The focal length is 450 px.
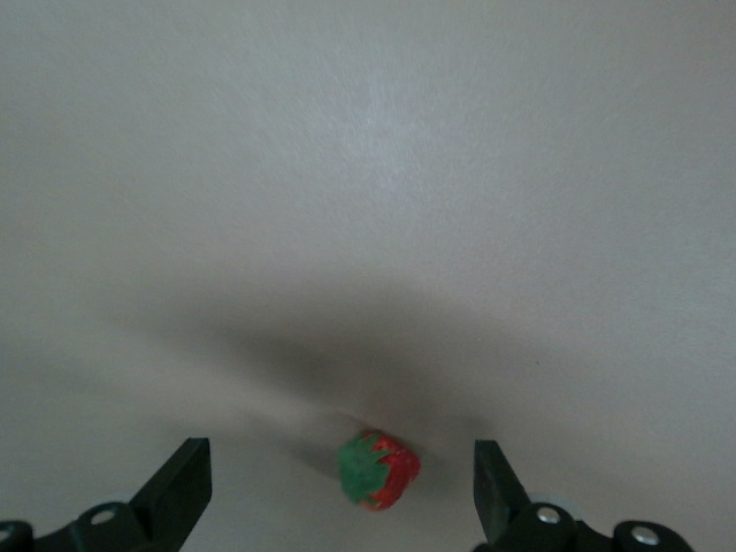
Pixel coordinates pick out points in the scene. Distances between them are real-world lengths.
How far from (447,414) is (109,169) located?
18.1 cm

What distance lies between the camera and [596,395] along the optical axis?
0.651ft

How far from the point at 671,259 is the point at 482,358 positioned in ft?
0.302

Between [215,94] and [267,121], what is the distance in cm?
2.4

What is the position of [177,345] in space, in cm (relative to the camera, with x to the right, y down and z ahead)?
(-8.6, 2.9, 19.6)

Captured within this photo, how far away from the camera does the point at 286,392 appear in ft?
0.651

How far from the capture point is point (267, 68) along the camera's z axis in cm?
18.4

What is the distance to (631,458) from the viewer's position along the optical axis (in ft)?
0.661

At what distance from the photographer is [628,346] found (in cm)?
19.6

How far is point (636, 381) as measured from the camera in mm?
198

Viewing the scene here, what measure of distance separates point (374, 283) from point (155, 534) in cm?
11.7

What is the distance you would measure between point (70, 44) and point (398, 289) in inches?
6.70

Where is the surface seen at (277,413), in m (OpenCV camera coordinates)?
(-0.042, 0.059, 0.199)

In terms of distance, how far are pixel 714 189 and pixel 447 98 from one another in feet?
0.395

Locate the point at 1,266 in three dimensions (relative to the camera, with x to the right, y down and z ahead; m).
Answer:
(-0.161, -0.006, 0.193)

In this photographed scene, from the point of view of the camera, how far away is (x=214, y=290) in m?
0.194

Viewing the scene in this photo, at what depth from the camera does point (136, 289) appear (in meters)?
0.194

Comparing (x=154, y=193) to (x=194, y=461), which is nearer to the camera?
(x=194, y=461)

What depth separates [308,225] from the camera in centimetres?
19.1

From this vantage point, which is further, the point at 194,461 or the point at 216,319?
the point at 216,319
